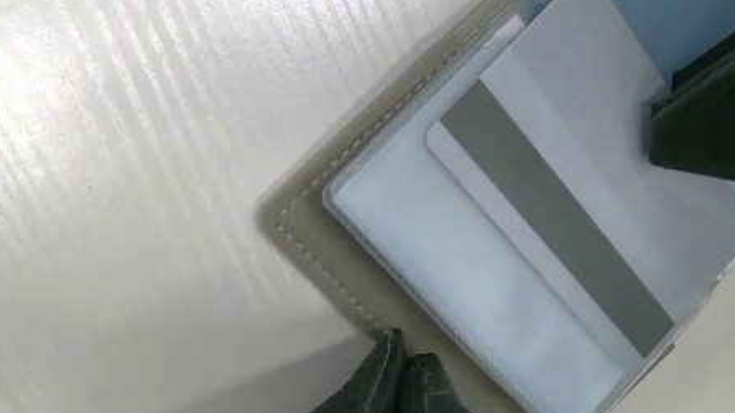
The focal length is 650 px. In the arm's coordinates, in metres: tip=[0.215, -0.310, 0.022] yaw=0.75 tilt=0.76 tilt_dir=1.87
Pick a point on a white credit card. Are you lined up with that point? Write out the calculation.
White credit card: at (633, 241)
Going straight down, the gripper lands at: (404, 367)
Offset right in the image ≈ 0.060 m
Offset up in the image ≈ 0.026 m
Image right, in the arm's axes = (cos(yaw), sin(yaw)) = (cos(0.75), sin(0.75)) = (0.732, 0.682)
Image up, in the arm's axes = (-sin(yaw), cos(yaw)) = (-0.682, 0.732)
Move = offset right * image right + offset up * image up = 0.060 * (0.732, 0.682) + 0.026 * (-0.682, 0.732) = (0.026, 0.060) m
Target = tip + move = (0.215, -0.310) + (0.026, 0.060) = (0.241, -0.250) m
Distance to move = sqrt(0.026^2 + 0.060^2) = 0.065 m
Lined up (within 0.02 m)? 0.065 >= 0.02, so no
